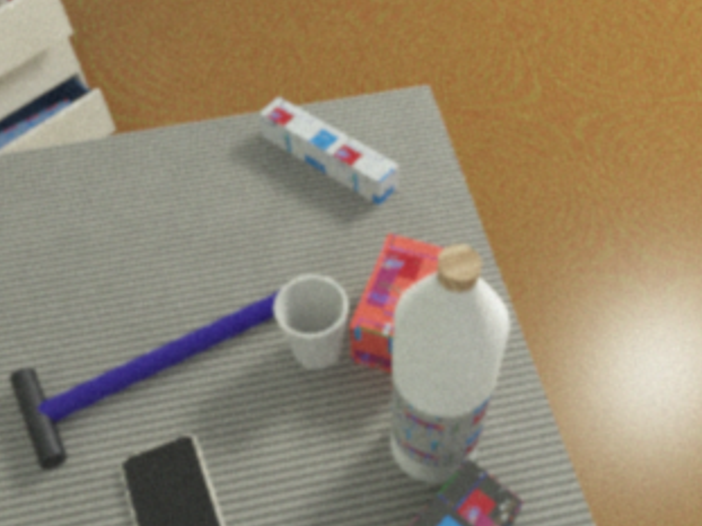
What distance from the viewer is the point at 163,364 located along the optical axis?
828 mm

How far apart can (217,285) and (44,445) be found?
0.253 meters

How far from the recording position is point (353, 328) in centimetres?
78.5

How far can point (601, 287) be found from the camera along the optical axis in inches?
63.37

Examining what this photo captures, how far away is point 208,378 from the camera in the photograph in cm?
83.8

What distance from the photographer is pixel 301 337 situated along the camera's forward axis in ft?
2.510

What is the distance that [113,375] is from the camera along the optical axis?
0.814 m

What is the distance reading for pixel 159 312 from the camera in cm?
88.8

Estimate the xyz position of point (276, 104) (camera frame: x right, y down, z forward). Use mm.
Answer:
(-95, -203, 1016)

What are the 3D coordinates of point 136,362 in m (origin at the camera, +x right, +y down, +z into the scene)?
(-0.225, 0.105, 0.823)

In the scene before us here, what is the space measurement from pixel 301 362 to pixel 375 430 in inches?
4.28

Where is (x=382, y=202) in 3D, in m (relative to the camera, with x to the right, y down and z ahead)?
(0.039, -0.075, 0.969)

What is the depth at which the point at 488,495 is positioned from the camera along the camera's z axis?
679 millimetres

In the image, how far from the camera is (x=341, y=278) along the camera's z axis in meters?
0.907

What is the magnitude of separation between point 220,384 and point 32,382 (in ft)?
0.628
